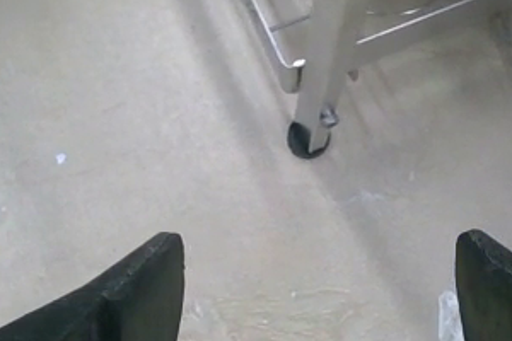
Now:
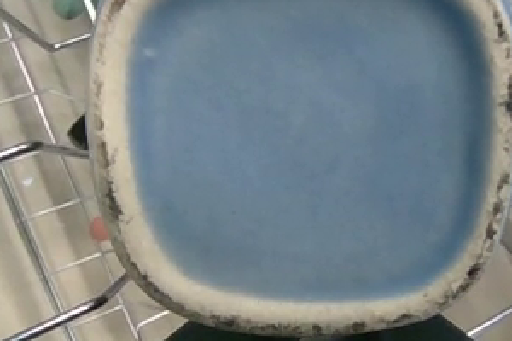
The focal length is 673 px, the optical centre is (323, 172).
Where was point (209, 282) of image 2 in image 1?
moved
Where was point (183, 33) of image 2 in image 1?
out of view
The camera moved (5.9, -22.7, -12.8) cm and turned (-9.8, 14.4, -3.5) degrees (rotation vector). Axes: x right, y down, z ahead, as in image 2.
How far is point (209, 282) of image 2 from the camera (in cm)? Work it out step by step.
Match in image 1: it moved, so can't triangulate
Estimated depth: about 8.3 cm
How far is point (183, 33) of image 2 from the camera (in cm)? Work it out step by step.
Match in image 1: out of view, so can't triangulate
Estimated depth: about 7.5 cm
